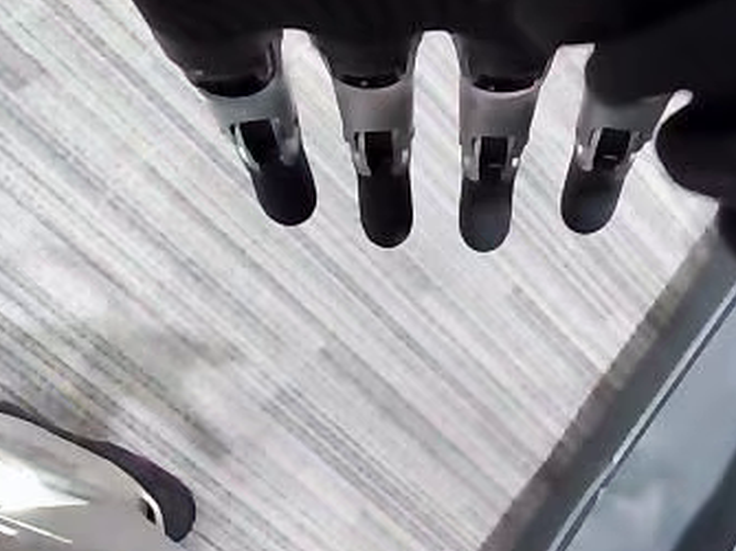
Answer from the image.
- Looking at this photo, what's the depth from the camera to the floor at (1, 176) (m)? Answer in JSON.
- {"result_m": 0.596}
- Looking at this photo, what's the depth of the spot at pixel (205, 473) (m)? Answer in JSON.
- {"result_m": 0.586}
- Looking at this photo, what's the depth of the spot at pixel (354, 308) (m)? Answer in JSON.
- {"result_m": 0.652}
